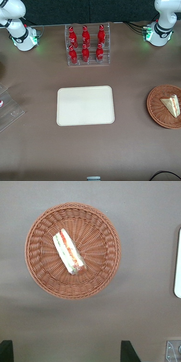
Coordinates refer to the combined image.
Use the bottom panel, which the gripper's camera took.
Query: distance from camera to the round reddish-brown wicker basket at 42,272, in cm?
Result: About 60.5 cm from the camera.
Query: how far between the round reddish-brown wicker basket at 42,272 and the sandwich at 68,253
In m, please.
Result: Approximately 0.135 m.
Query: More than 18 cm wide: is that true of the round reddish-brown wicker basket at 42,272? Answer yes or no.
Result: Yes.
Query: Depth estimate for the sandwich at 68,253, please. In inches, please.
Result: 20.4 in, roughly.
